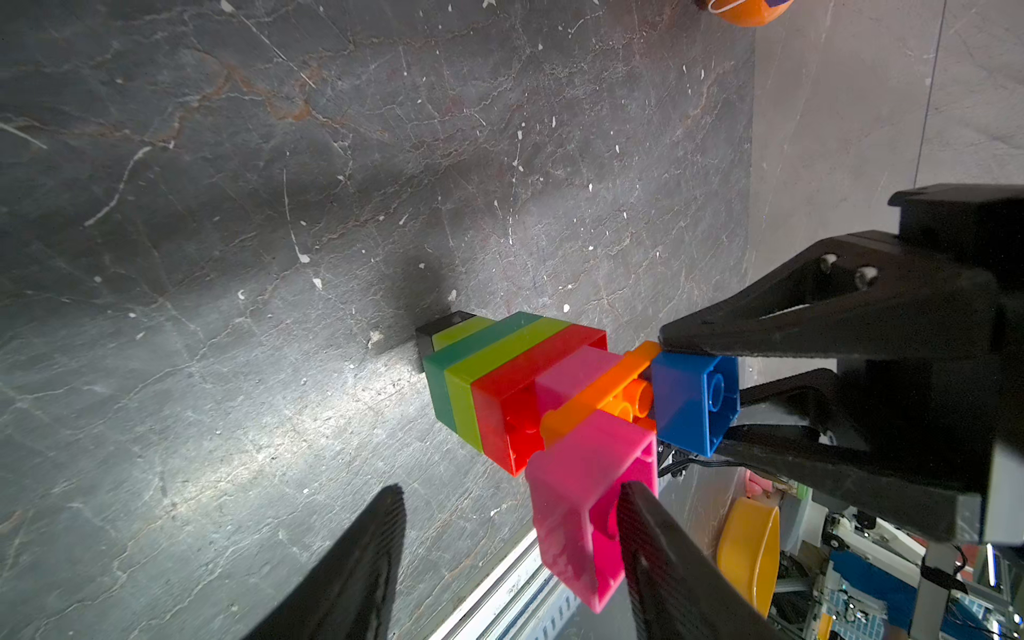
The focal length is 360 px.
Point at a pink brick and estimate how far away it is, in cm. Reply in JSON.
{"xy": [587, 514], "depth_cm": 8.2}
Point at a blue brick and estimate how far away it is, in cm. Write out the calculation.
Location: (692, 404)
Edges: (690, 451), (697, 356)
Apparent span = sqrt((697 - 690)^2 + (451 - 356)^2) = 95 px
Actual span: about 3.3 cm
Depth = focal length * actual span / apparent span = 360 * 3.3 / 95 = 12.5 cm
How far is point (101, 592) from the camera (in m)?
0.136
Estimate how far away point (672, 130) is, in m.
0.377
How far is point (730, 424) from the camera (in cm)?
13.4
